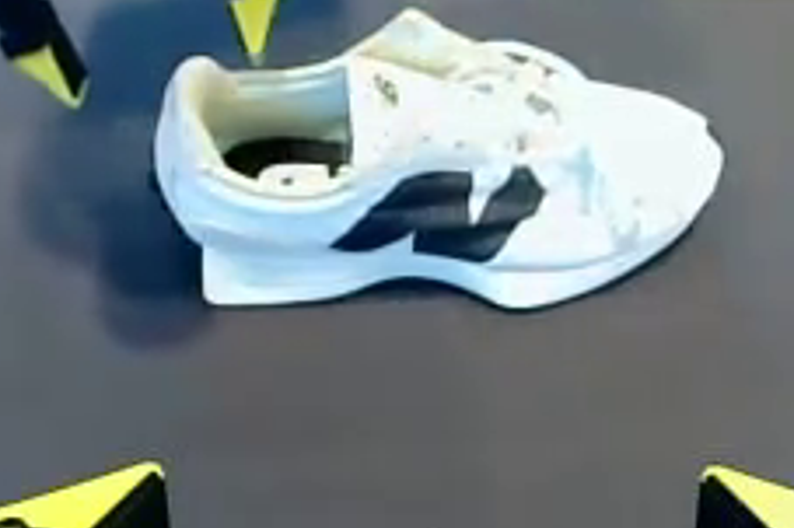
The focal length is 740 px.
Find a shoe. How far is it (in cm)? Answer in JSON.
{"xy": [438, 169], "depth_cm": 32.0}
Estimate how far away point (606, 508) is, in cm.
32.2
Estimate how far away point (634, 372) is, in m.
0.361
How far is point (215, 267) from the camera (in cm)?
35.6
